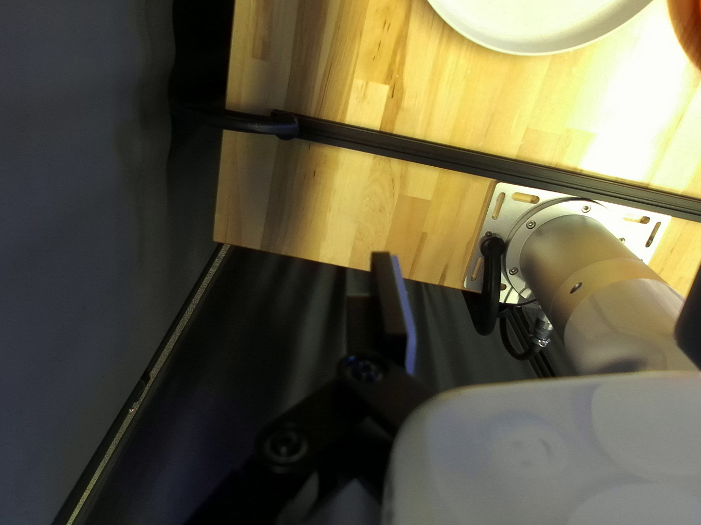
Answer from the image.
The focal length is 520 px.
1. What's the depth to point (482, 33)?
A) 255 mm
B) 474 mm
B
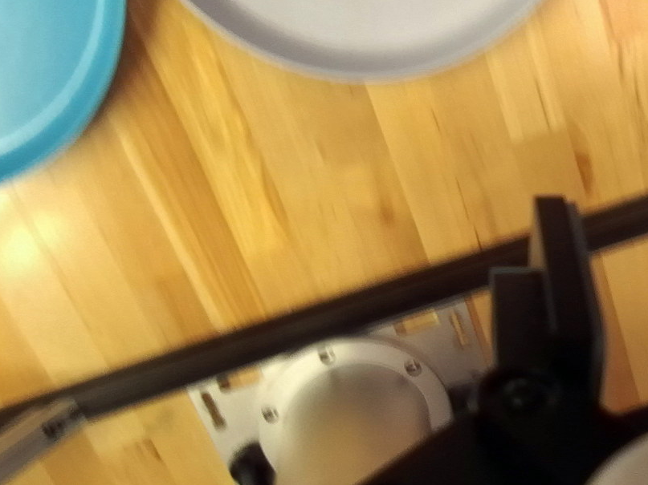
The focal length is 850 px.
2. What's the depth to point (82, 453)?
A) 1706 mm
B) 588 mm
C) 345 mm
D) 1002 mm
B
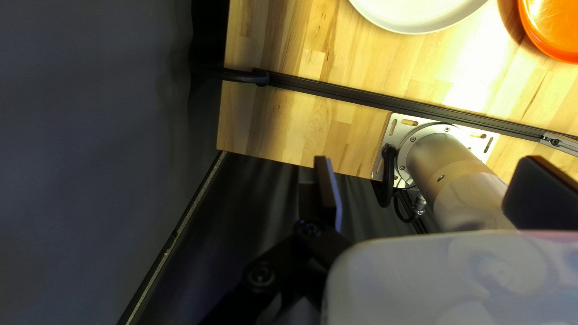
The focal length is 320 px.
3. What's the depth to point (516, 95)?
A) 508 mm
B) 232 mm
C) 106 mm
A
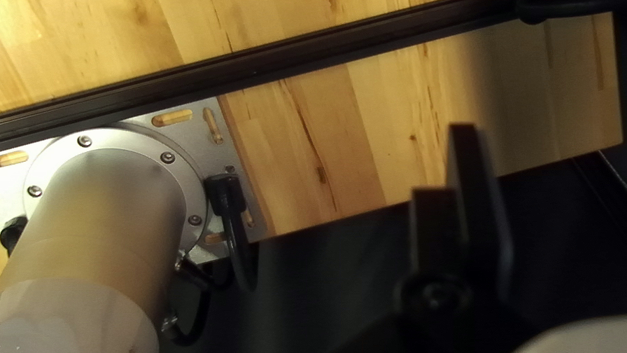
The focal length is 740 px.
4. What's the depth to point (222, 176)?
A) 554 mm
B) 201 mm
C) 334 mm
A
